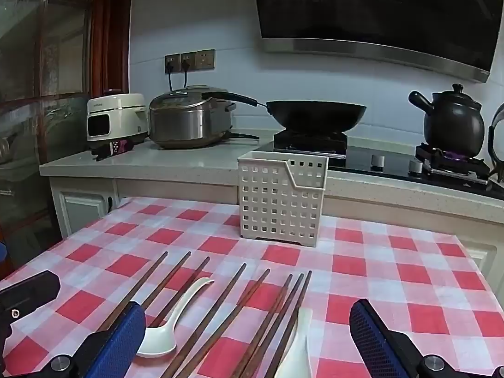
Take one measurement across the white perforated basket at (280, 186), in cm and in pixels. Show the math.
True size ≈ 14.3 cm
Opposite edges: (238, 191), (322, 202)
Size in pixels = √((322 − 238)² + (202 − 191)²) = 85 px
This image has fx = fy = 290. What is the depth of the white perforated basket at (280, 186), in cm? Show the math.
Distance from the camera = focal length × true size / size in pixels = 290 × 14.3 / 85 = 48.8 cm
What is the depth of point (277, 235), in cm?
50.5
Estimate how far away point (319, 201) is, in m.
0.46
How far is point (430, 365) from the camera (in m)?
0.07
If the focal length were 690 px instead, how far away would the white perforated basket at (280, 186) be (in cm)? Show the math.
Distance from the camera = focal length × true size / size in pixels = 690 × 14.3 / 85 = 116.1 cm
